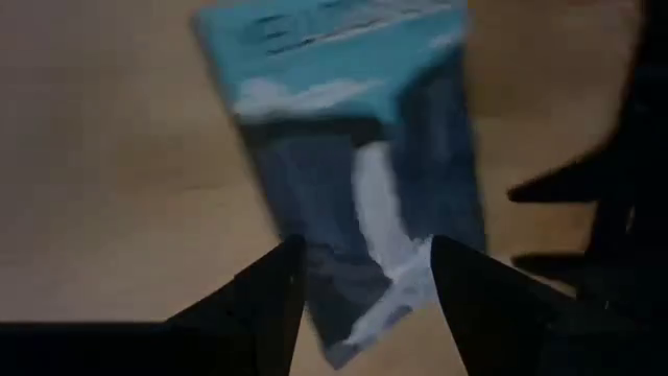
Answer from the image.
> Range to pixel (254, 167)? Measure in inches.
6.5 inches
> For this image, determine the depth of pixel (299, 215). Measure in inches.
7.2 inches
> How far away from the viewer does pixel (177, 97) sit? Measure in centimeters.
13.9 centimeters
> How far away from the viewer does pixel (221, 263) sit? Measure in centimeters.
16.7 centimeters
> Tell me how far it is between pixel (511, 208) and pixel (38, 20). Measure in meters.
0.348 meters
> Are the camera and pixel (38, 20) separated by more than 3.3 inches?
yes
